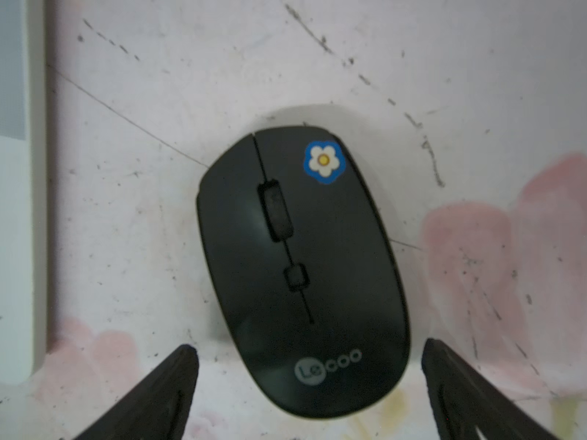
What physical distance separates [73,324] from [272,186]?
0.110 metres

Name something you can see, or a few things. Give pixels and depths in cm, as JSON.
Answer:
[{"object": "mouse", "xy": [301, 267], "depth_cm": 7.5}]

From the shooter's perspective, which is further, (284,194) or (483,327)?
(483,327)

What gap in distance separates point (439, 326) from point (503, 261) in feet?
0.115

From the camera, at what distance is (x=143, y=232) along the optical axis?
103mm

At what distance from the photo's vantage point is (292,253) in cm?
7.5

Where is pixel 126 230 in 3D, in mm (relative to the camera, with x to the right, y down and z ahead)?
(-67, 4, 103)

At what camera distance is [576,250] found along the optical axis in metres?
0.090

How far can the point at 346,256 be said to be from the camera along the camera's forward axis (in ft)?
0.243

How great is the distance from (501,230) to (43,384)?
0.209 meters

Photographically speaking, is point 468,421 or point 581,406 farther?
point 581,406

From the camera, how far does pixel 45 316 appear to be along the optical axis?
106mm

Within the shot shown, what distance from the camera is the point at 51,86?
9.3cm

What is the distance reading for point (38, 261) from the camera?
99 millimetres

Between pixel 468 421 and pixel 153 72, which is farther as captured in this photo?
pixel 153 72

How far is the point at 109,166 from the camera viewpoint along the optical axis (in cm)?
9.8

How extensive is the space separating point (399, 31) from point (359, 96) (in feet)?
0.076

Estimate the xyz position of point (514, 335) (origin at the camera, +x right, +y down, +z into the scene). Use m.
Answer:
(0.093, 0.045, 0.099)
